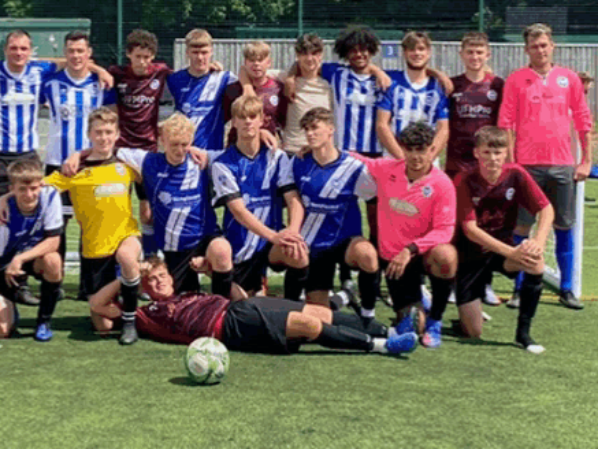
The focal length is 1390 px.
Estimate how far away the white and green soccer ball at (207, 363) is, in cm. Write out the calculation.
Endpoints: (207, 337), (207, 384)
Real size: about 22.9 cm
Size in the image = 384 - 337 = 47 px
Depth = focal length * real size / size in the image = 1390 * 22.9 / 47 = 677.3 cm
